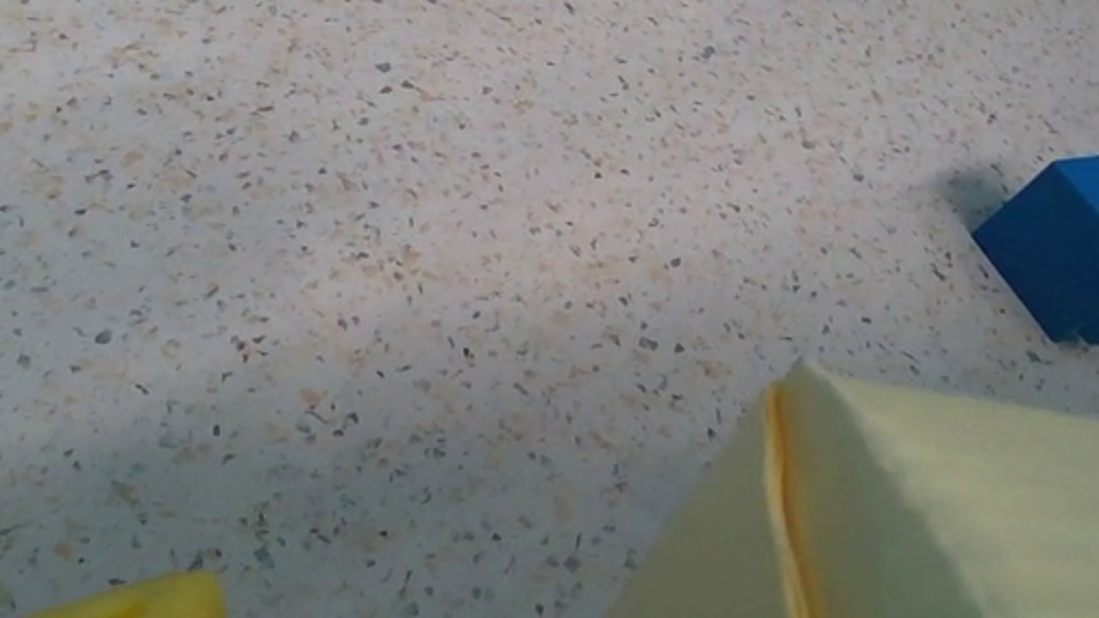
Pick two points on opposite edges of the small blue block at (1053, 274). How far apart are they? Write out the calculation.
Physical size ≈ 4.7 cm
Endpoints: (1053, 164), (1053, 338)
Size in the image = 338 - 164 = 174 px
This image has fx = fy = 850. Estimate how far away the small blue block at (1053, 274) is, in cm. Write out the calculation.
Depth = focal length * physical size / size in the image = 850 * 4.7 / 174 = 23.0 cm
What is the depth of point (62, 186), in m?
0.193
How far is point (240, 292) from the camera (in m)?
0.187
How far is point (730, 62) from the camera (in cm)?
27.2
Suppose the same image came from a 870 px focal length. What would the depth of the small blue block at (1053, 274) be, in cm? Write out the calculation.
Depth = focal length * physical size / size in the image = 870 * 4.7 / 174 = 23.5 cm
